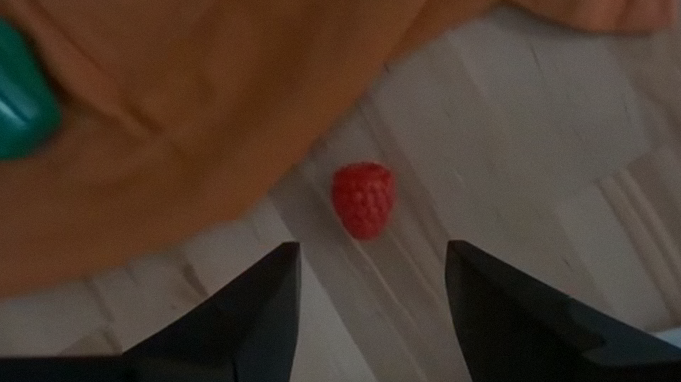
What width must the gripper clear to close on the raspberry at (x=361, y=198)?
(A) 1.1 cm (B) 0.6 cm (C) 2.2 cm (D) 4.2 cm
C
